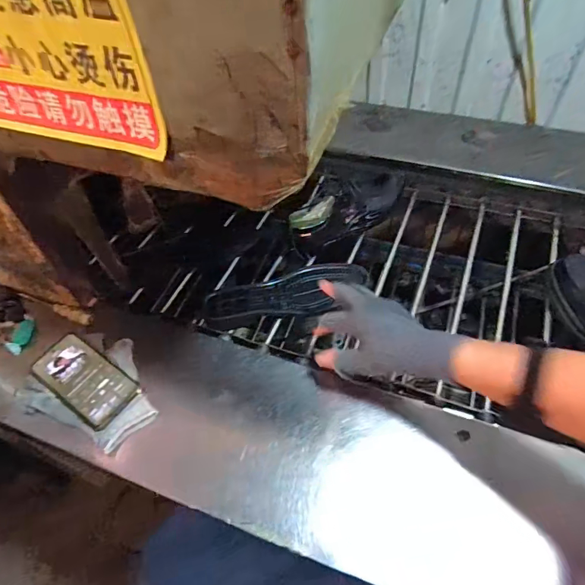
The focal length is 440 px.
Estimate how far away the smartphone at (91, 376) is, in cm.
61.5
